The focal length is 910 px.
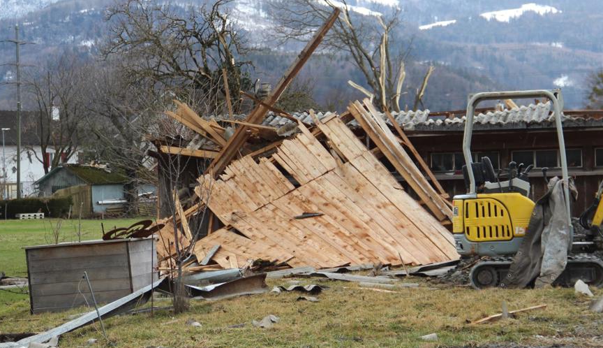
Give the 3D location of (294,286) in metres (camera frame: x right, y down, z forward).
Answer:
(-0.11, 1.69, 13.82)

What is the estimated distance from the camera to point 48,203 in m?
52.5

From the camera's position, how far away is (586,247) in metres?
14.1

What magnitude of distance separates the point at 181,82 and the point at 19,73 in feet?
71.2

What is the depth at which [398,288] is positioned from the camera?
14148 mm

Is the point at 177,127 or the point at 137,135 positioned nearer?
the point at 177,127

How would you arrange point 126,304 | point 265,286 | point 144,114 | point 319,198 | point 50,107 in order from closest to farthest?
point 126,304 < point 265,286 < point 319,198 < point 144,114 < point 50,107

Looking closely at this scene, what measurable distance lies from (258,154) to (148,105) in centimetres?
1666

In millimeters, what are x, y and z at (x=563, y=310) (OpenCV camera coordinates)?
(3139, 1634, 10987)

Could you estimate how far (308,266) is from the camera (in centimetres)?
1704

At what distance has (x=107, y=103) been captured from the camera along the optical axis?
52732 mm

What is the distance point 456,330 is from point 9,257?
647 inches

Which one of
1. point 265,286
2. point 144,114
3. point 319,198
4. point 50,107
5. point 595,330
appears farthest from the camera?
point 50,107

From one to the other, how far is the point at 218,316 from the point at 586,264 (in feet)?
18.4

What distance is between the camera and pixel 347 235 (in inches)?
705

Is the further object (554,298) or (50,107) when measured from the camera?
(50,107)

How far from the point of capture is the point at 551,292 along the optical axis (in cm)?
1253

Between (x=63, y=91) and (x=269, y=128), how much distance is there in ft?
188

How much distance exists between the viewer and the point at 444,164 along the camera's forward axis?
65.7ft

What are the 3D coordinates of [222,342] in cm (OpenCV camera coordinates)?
(-84, 179, 972)

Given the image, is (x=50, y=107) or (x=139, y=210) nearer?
(x=139, y=210)

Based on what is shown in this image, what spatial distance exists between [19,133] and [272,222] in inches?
1745

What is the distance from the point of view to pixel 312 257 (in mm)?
17444
